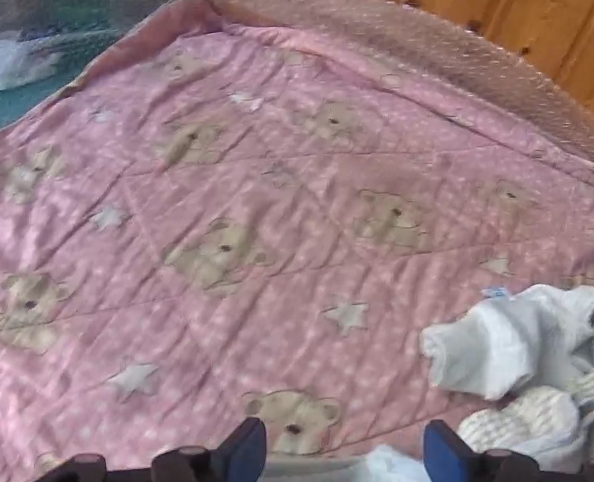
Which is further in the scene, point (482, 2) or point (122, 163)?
point (482, 2)

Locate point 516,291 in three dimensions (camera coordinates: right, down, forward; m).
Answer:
(0.161, 0.033, 0.323)

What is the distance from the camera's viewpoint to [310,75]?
463 millimetres

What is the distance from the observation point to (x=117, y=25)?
449 mm

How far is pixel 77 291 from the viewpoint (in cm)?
26.6

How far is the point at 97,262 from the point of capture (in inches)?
11.12

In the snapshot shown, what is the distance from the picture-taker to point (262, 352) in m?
0.260

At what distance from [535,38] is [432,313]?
0.318 m

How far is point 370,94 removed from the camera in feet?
1.497

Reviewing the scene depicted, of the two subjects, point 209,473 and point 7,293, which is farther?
point 7,293

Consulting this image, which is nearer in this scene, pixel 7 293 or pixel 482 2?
pixel 7 293

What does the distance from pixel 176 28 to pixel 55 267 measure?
0.308 m

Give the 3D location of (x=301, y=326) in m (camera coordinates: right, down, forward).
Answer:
(0.002, 0.050, 0.275)

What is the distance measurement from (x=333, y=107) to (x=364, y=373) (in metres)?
0.264

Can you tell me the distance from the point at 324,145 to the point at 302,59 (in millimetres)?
136

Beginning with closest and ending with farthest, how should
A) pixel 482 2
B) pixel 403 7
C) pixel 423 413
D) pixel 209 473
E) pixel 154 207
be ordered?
pixel 209 473
pixel 423 413
pixel 154 207
pixel 403 7
pixel 482 2

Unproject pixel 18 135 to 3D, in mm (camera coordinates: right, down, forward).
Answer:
(-241, -100, 355)

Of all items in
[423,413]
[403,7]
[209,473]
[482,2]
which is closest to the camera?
[209,473]

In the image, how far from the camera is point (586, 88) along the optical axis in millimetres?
416

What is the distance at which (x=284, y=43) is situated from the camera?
0.494 metres

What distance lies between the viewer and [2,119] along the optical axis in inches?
14.75

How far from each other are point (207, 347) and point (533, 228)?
29.3cm

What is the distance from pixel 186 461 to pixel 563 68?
494mm
